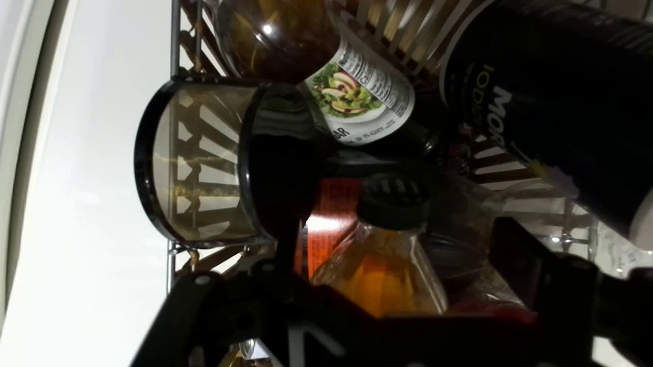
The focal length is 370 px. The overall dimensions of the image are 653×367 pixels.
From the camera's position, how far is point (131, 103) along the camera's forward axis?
0.853 ft

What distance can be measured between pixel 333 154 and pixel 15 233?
23.3 centimetres

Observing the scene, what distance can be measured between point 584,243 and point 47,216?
13.80 inches

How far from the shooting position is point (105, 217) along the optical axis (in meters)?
0.260

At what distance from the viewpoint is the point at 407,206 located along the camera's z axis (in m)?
0.143

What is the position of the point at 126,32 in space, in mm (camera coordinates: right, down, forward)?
(-139, -106, 258)

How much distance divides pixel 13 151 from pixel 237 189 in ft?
0.685

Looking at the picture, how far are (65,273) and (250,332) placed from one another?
0.212 m

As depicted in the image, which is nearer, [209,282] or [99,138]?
[209,282]

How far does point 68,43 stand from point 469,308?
0.311 m

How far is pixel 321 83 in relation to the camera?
190 mm

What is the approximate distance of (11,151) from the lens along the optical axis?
257 mm

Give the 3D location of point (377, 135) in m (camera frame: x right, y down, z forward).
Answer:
(0.028, -0.030, 0.222)

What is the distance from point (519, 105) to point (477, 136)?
77 millimetres

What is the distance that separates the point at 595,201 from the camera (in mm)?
160

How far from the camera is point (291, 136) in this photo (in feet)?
0.576

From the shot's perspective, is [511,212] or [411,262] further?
[511,212]

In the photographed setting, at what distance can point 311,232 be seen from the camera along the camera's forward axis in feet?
0.692

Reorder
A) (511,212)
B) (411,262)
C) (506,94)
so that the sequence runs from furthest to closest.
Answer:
(511,212), (506,94), (411,262)

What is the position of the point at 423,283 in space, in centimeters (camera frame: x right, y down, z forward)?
(3.8, 3.9, 15.1)

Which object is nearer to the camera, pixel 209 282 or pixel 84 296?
pixel 209 282

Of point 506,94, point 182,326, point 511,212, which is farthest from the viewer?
point 511,212

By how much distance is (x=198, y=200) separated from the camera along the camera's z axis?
157mm
